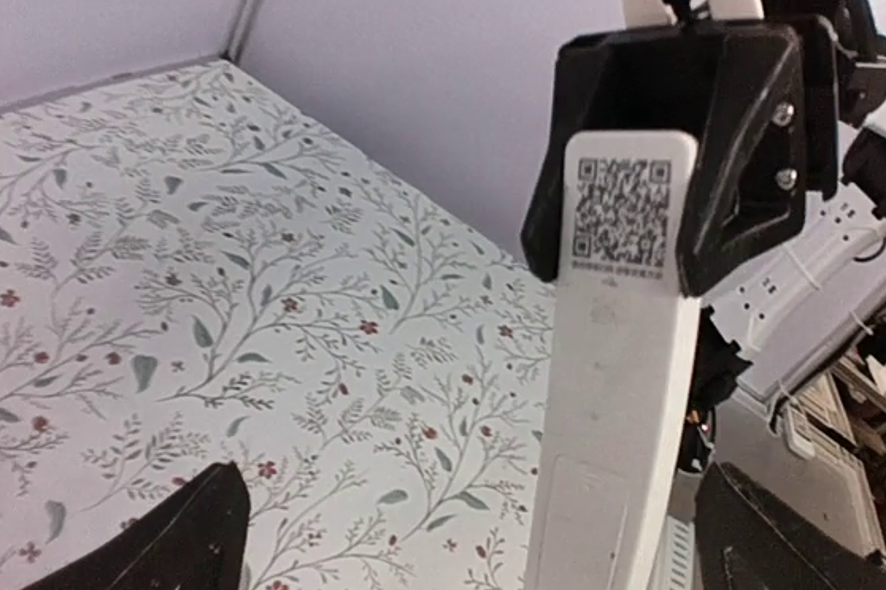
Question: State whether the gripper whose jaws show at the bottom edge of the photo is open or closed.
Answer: It's open

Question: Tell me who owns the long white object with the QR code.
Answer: Can't tell from the photo

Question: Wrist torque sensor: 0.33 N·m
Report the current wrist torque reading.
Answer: 0.33 N·m

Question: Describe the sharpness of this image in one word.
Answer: Soft

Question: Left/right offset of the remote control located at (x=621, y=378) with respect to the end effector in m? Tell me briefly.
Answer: About 0.037 metres to the right, I think.

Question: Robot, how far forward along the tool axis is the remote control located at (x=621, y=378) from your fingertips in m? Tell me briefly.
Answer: Looks like 0.038 metres.

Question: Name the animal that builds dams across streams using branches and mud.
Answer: The beaver

